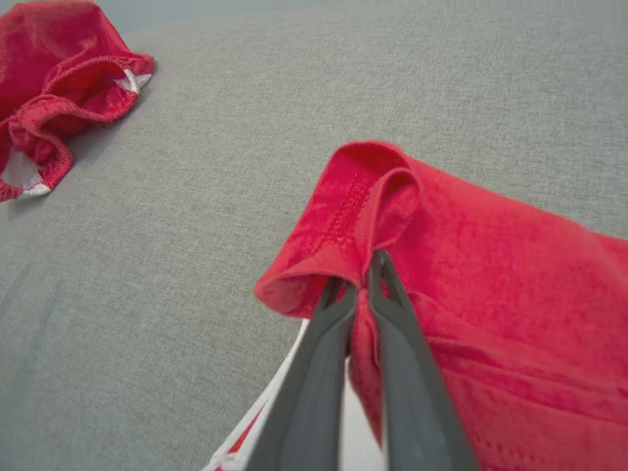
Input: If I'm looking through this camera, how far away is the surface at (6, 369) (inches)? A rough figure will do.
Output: About 10 inches from the camera.
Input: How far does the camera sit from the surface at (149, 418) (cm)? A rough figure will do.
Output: That's 18 centimeters.
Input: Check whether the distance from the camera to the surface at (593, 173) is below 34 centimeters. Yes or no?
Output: Yes.
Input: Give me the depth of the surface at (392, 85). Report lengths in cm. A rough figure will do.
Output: The depth is 23 centimeters.
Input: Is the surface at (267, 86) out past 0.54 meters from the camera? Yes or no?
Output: No.
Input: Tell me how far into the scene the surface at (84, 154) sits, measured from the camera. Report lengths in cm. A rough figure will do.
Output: Close to 32 centimeters.
